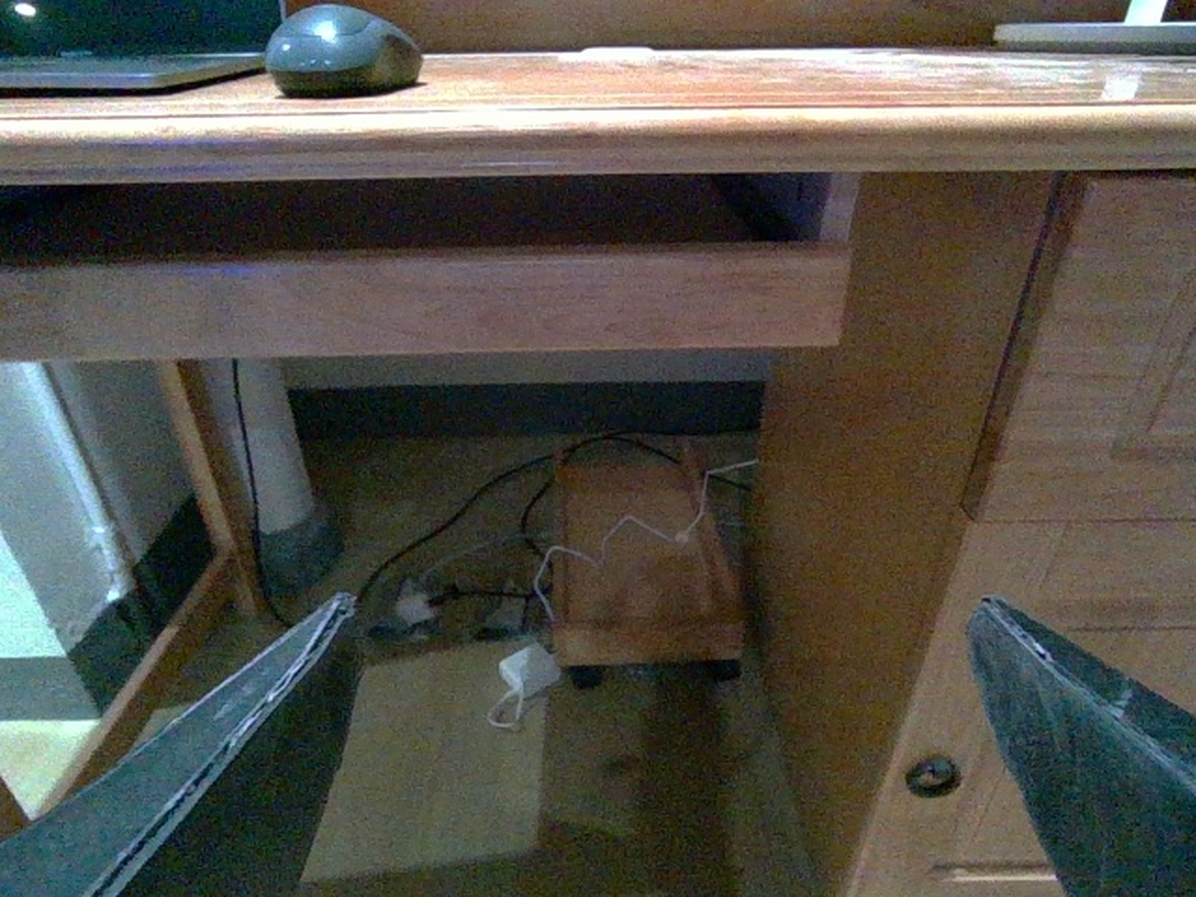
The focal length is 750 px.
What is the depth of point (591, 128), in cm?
30.6
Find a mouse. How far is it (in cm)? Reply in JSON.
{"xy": [341, 49], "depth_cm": 35.8}
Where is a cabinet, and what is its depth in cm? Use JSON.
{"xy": [972, 526], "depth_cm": 43.6}
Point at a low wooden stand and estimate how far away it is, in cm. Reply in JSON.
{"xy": [645, 570], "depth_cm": 107.3}
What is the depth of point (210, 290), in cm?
33.3
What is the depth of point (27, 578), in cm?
83.5
